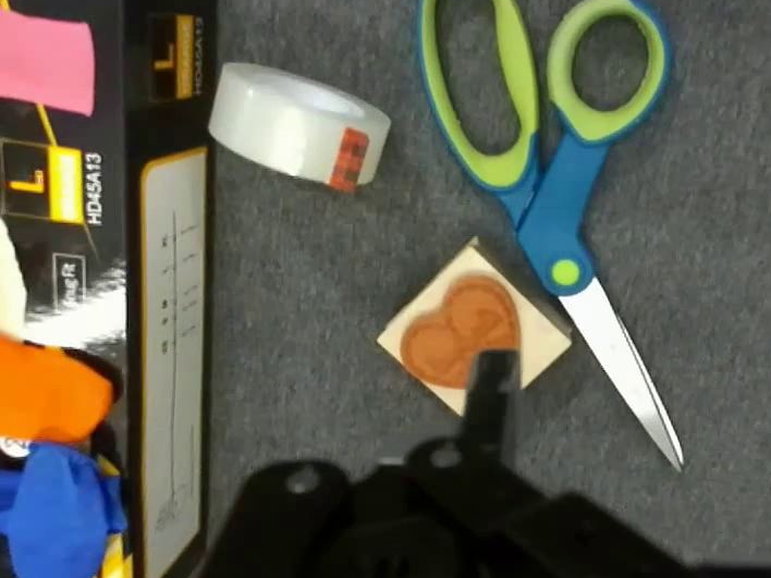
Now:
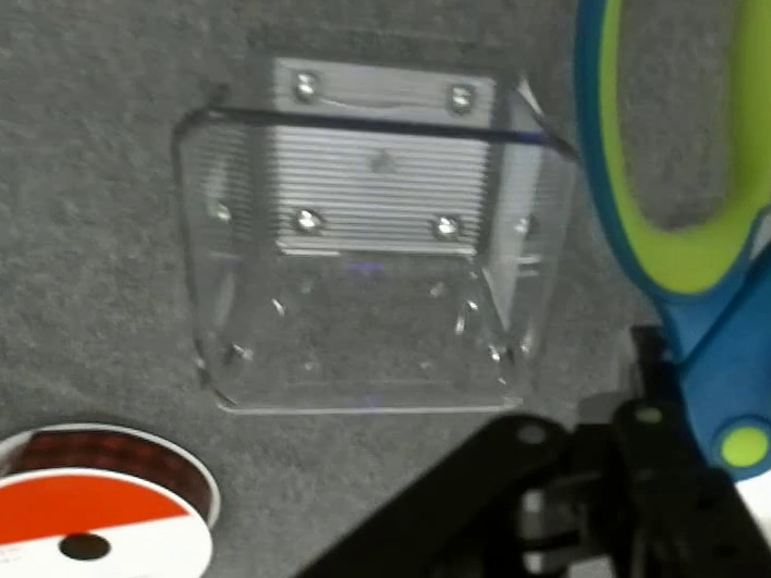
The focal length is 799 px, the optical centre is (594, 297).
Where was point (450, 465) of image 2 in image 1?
on the gripper
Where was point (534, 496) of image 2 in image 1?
on the gripper
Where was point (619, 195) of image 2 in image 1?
moved
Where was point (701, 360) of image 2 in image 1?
moved
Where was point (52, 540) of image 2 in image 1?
out of view
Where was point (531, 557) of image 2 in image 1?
on the gripper
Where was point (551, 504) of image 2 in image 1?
on the gripper
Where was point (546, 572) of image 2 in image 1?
on the gripper
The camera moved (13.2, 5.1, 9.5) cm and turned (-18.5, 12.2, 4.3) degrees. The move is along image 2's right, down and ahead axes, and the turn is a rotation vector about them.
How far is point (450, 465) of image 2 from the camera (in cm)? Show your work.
In image 1: it moves with the camera, so can't triangulate
Estimated depth: about 11.2 cm
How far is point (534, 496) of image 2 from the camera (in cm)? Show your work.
In image 1: it moves with the camera, so can't triangulate
Estimated depth: about 11.2 cm
